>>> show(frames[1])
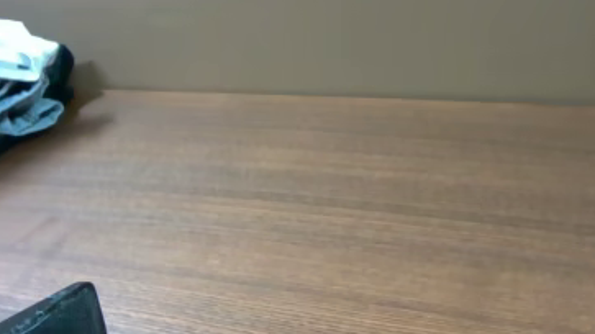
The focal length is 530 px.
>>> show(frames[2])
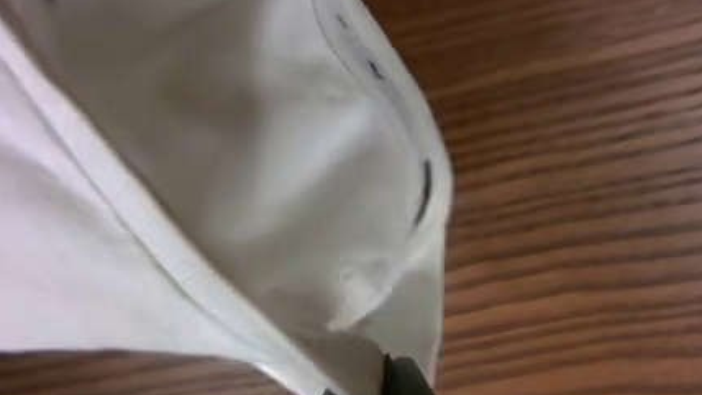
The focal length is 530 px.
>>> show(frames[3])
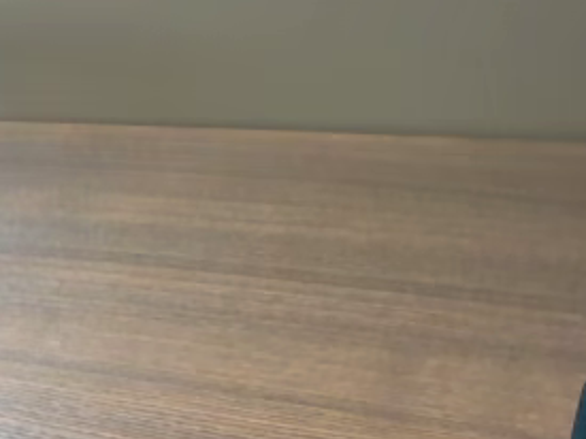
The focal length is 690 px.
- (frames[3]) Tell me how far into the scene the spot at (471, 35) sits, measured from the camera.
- The z-distance from the camera to the spot at (471, 35) is 0.566 metres.
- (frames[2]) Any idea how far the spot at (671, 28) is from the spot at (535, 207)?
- The straight-line distance between the spot at (671, 28) and the spot at (535, 207) is 0.055 metres.
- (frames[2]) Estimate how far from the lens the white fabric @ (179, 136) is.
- Relative to the camera, the white fabric @ (179, 136) sits at a depth of 0.154 metres.
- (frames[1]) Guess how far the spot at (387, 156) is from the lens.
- From the lens, the spot at (387, 156) is about 0.517 metres away.
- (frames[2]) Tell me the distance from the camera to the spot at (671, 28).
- The spot at (671, 28) has a depth from the camera of 0.117 metres.
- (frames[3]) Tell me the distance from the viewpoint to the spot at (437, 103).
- From the lens, the spot at (437, 103) is about 0.604 metres away.
